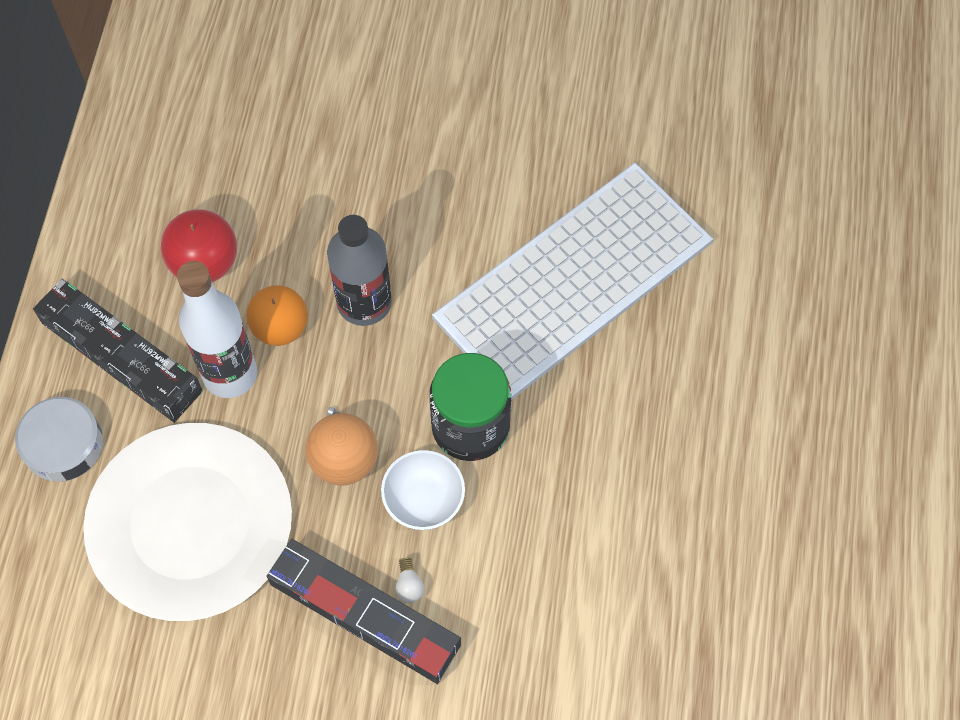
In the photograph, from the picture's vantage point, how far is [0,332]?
84.03 inches

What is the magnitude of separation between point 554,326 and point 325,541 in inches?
13.30

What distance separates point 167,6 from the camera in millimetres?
1823

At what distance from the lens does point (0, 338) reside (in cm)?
213.7

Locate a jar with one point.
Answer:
[470, 406]

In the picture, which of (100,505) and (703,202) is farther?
(703,202)

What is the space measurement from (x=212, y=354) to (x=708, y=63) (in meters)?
0.702

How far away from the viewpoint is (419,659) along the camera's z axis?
1464mm

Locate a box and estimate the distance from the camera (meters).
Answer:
(364,611), 1.483 meters

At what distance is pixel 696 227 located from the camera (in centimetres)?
168.4

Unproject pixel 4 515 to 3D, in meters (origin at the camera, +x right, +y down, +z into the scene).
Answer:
(-0.494, 0.161, 1.560)

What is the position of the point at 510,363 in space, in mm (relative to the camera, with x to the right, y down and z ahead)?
(33, 4, 1616)

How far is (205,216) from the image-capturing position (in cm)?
162.3

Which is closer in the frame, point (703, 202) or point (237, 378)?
point (237, 378)

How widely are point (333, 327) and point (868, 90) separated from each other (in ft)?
2.273

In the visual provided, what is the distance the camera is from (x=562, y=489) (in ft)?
5.162

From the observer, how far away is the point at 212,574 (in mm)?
1531

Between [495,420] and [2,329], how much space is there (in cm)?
94.6

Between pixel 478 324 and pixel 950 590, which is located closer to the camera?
pixel 950 590
